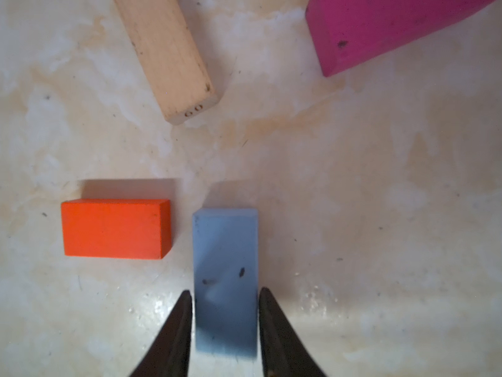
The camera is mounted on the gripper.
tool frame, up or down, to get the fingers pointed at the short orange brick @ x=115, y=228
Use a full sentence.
In the gripper's own frame, the vertical direction toward the short orange brick @ x=115, y=228 is up.
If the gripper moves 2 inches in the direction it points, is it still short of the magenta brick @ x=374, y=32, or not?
no
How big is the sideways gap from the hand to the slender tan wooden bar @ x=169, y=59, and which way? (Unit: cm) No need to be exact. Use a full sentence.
The horizontal offset in the image from the tool tip to the slender tan wooden bar @ x=169, y=59 is 2 centimetres left.
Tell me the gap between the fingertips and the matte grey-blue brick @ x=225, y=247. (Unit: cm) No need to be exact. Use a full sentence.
The straight-line distance between the gripper tips and the matte grey-blue brick @ x=225, y=247 is 3 centimetres.
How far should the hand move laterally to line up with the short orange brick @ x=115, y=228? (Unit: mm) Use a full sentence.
The left-right offset of the short orange brick @ x=115, y=228 with respect to the end effector is 50 millimetres left.
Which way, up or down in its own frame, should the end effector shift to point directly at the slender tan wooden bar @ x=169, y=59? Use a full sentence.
To aim directly at the slender tan wooden bar @ x=169, y=59, the end effector must shift, in its own frame, up.
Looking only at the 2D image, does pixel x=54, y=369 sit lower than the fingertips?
Yes.
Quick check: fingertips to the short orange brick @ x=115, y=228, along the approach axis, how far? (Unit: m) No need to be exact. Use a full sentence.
The fingertips would come level with the short orange brick @ x=115, y=228 after a forward move of 0.02 metres.
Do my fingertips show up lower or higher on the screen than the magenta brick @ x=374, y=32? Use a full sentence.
In the picture, the fingertips appear lower than the magenta brick @ x=374, y=32.
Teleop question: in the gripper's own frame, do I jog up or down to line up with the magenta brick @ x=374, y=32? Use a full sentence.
In the gripper's frame, pointing straight at the magenta brick @ x=374, y=32 requires the gripper to move up.
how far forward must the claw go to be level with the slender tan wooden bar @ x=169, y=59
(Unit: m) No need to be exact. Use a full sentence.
In the gripper's forward direction, the gap from the tips to the slender tan wooden bar @ x=169, y=59 measures 0.04 metres.
